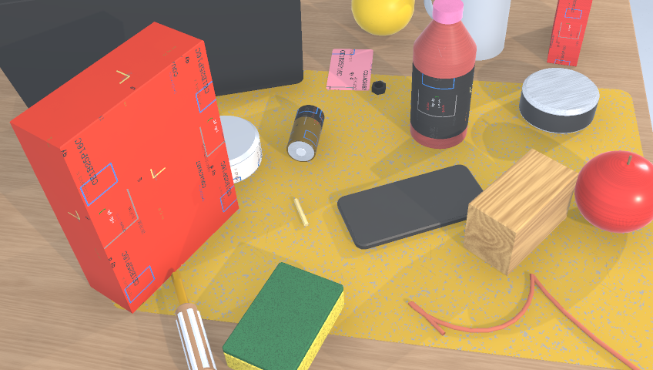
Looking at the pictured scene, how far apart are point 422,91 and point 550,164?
156 millimetres

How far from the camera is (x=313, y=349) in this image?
0.608 meters

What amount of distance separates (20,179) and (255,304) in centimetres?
35.0

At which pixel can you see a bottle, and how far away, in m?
(442, 78), 0.725 m

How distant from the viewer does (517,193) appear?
653 millimetres

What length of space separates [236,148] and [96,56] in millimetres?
185

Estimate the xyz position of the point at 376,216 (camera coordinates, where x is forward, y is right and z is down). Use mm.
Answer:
(719, 51, 32)

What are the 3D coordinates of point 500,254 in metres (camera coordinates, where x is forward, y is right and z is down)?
(0.656, 0.162, 0.065)

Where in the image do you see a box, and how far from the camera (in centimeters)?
[134,162], 58.3 centimeters

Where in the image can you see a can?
(558, 100)

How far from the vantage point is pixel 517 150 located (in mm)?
787

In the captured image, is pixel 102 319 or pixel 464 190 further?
pixel 464 190

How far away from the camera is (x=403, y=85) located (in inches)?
34.57

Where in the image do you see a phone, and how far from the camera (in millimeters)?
(409, 206), 727 millimeters

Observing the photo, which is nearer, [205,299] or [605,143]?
[205,299]

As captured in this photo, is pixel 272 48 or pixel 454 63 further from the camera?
pixel 272 48

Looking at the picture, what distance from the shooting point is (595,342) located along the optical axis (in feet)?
2.018

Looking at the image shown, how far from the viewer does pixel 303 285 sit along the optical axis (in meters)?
0.636

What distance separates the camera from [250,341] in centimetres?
59.8

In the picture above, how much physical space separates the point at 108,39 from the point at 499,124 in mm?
445

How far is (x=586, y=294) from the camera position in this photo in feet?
2.132
